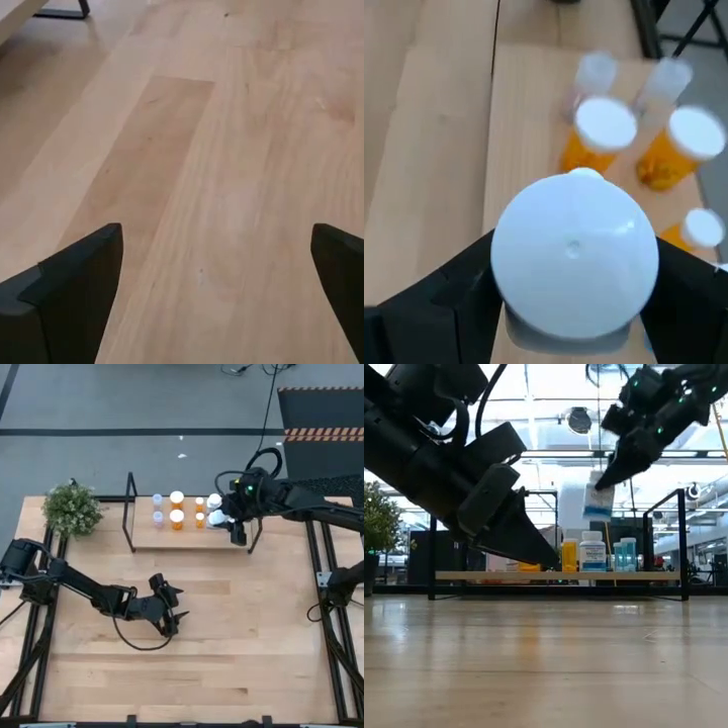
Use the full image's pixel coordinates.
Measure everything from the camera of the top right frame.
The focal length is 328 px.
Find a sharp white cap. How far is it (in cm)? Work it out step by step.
Pixel: (575, 268)
Opposite edges: (500, 290), (649, 224)
Size in pixels = √((649 − 500)² + (290 − 224)²) = 163 px
True size ≈ 3.9 cm
Depth = focal length × true size / size in pixels = 328 × 3.9 / 163 = 7.8 cm
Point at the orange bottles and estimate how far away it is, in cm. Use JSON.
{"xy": [651, 147], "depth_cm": 27.5}
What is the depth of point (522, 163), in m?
0.283
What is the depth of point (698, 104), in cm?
164.3
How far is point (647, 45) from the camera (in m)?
0.437
